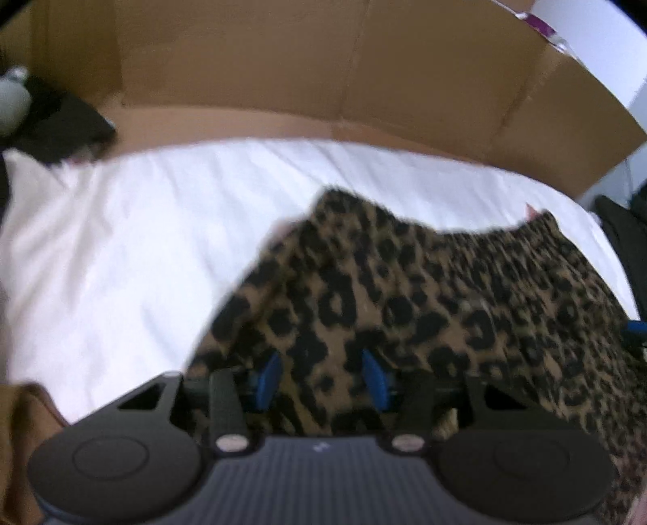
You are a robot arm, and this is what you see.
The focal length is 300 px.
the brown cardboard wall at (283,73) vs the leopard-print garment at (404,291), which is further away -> Between the brown cardboard wall at (283,73) and the leopard-print garment at (404,291), the object deeper in the scene is the brown cardboard wall.
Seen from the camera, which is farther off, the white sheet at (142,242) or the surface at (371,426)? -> Ranking the white sheet at (142,242) and the surface at (371,426) by depth, the farther comes out as the white sheet at (142,242).
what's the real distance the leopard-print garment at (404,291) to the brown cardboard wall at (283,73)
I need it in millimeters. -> As the crow flies, the leopard-print garment at (404,291) to the brown cardboard wall at (283,73) is 303 mm.
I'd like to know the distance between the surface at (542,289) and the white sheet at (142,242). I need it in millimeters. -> A straight line from the surface at (542,289) to the white sheet at (142,242) would be 319 mm long.
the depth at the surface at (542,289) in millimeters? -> The camera is separated from the surface at (542,289) by 217 mm.
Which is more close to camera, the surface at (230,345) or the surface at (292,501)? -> Of the surface at (230,345) and the surface at (292,501), the one in front from the camera's view is the surface at (292,501).
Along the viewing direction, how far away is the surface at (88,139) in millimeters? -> The distance from the camera to the surface at (88,139) is 212 mm.
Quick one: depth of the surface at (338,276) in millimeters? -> The surface at (338,276) is at a depth of 183 mm.
